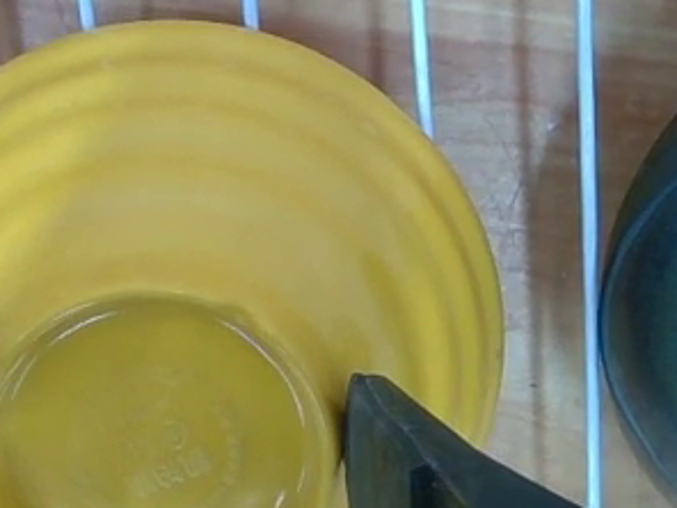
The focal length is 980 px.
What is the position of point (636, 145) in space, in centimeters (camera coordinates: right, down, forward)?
(6.2, -2.3, 21.9)

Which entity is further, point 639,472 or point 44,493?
point 639,472

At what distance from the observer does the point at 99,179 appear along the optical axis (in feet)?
0.476

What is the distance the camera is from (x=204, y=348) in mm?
138

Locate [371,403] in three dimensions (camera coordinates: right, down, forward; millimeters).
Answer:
(4, 19, 125)

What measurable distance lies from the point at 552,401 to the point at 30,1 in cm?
14.6

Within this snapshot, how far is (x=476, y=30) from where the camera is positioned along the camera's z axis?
0.693 ft

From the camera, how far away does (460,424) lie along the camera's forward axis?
163mm

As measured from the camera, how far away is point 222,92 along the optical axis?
15.3 centimetres

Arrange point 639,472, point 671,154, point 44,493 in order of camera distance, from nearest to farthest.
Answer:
point 44,493 → point 671,154 → point 639,472

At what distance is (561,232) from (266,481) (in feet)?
0.350

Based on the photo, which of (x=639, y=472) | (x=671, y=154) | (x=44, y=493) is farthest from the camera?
(x=639, y=472)

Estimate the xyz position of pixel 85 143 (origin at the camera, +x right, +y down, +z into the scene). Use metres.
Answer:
(-0.039, -0.017, 0.147)

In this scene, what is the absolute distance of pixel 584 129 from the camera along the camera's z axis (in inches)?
8.48

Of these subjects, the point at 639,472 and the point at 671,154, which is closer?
the point at 671,154

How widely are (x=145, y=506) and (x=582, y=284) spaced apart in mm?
120

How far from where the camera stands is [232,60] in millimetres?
157

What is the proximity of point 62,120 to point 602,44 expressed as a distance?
0.387 feet

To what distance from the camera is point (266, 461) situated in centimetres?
14.0

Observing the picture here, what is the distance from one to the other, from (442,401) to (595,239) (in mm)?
78

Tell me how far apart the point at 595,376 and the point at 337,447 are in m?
0.102

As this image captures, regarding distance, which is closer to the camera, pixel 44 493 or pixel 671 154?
pixel 44 493

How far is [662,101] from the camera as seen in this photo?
0.217m
